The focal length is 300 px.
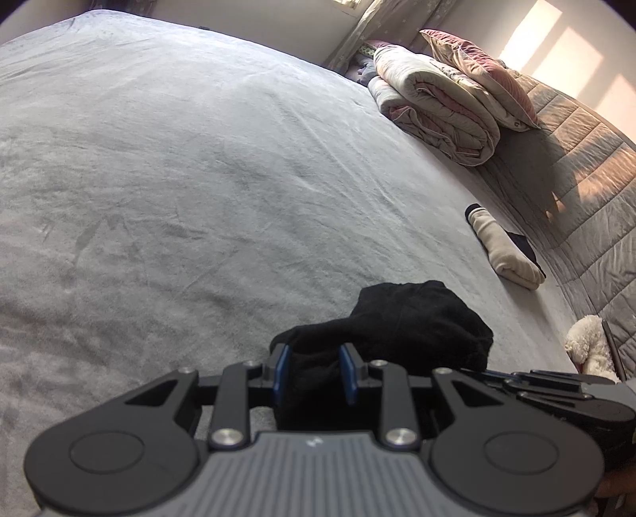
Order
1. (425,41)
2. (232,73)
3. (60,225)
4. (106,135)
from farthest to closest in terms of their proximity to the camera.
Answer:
1. (425,41)
2. (232,73)
3. (106,135)
4. (60,225)

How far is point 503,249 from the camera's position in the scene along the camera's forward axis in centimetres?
49.8

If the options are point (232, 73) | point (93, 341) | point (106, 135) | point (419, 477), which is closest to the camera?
point (419, 477)

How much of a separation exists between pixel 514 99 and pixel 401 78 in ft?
1.58

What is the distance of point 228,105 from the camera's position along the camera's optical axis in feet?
1.38

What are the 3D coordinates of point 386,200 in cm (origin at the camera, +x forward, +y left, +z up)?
(44.4, -11.3, 12.5)

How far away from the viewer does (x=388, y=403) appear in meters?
0.07

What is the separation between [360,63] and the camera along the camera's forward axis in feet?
5.63

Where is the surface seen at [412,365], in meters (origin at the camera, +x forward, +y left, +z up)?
(0.178, -0.063, -0.054)

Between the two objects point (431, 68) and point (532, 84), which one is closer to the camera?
point (431, 68)

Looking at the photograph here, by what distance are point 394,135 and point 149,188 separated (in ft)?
2.53

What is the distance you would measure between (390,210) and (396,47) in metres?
1.19

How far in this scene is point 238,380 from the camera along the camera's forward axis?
87 millimetres

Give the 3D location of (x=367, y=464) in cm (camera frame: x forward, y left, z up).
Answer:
(5.1, -1.1, -3.7)

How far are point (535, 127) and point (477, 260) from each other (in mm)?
997

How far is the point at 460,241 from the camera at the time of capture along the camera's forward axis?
1.644ft

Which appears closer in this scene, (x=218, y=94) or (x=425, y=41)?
(x=218, y=94)

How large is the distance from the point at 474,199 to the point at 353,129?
0.42 metres

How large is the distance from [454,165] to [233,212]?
0.96 meters

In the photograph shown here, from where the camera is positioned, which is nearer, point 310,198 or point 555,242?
point 310,198

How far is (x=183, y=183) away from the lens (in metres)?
0.26

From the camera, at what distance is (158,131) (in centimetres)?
29.4

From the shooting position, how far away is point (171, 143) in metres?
0.29
